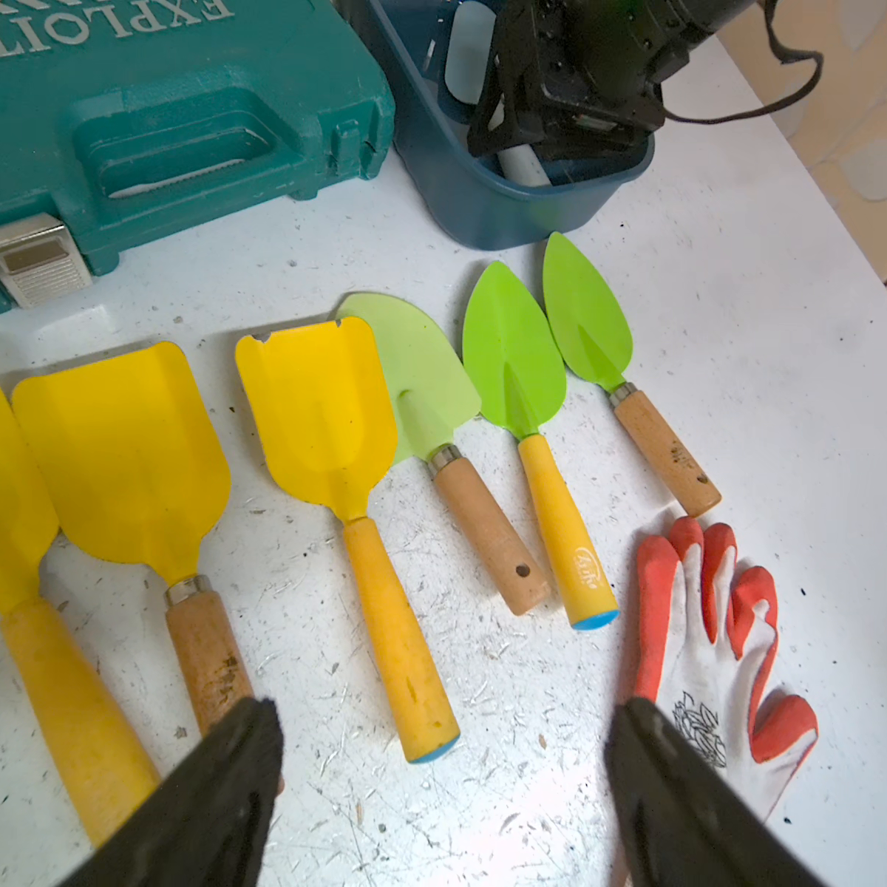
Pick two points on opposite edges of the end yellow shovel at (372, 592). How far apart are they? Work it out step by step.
Physical size ≈ 19.9 cm
Edge pixels: (299, 328), (419, 762)
Size in the image = √((419 − 299)² + (762 − 328)²) = 450 px
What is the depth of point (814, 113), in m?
0.556
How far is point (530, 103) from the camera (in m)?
0.280
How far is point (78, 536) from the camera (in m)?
0.209
